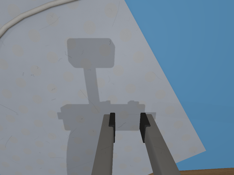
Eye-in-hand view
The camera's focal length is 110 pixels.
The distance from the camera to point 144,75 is fifteen centimetres.
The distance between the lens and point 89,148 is nineteen centimetres.
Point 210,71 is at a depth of fourteen centimetres.
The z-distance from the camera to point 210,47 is thirteen centimetres.
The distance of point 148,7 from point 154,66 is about seven centimetres.
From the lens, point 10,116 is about seventeen centimetres away.
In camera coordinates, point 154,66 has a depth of fourteen centimetres.
